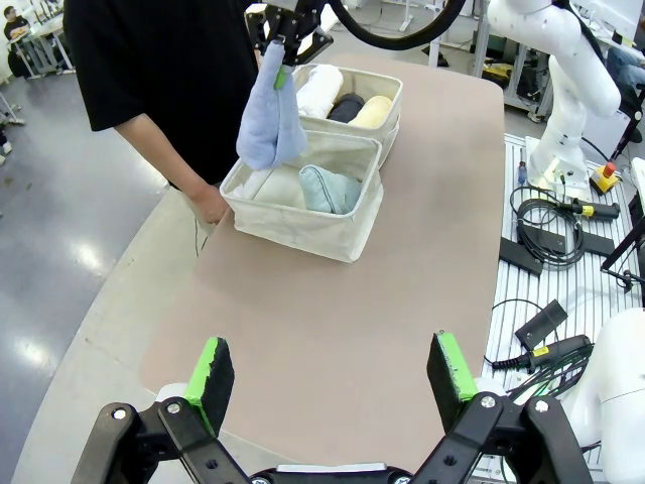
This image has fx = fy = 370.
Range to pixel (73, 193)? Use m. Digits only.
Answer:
2.230
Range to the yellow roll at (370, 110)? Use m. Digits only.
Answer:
0.831
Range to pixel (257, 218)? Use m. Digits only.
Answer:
0.696
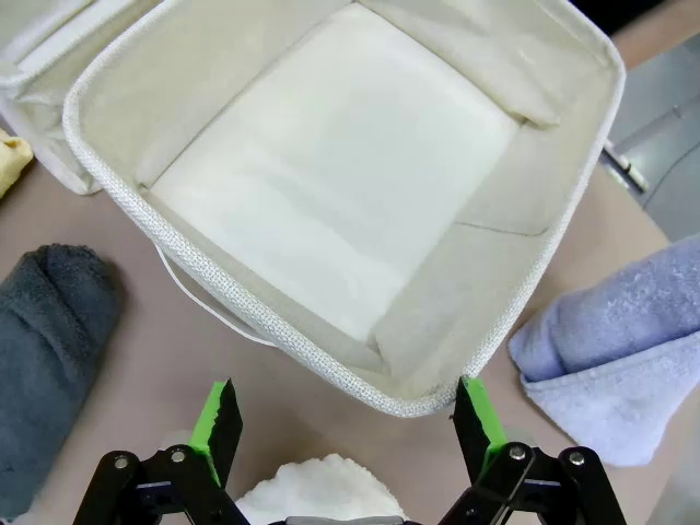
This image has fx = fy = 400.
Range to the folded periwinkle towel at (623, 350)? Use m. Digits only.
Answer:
0.182
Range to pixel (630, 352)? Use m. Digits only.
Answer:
0.179
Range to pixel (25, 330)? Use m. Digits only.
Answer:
0.162
